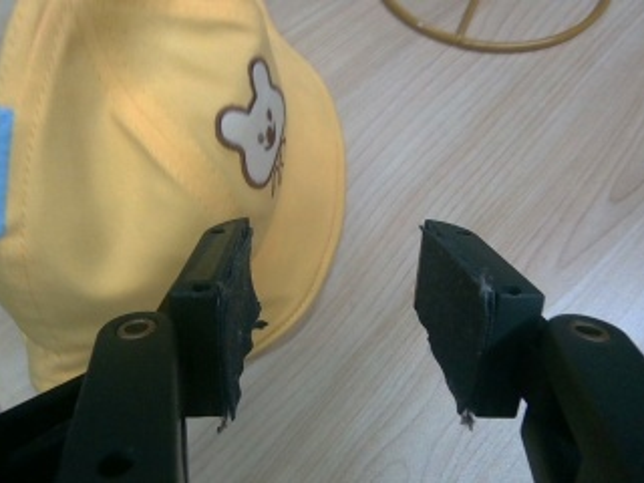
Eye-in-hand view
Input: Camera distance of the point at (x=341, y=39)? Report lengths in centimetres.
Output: approx. 28.4 cm
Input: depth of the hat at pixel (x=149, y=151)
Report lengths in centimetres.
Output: approx. 14.3 cm
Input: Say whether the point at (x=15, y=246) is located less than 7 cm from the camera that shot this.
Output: nope
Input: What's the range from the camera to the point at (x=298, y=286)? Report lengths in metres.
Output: approx. 0.209 m
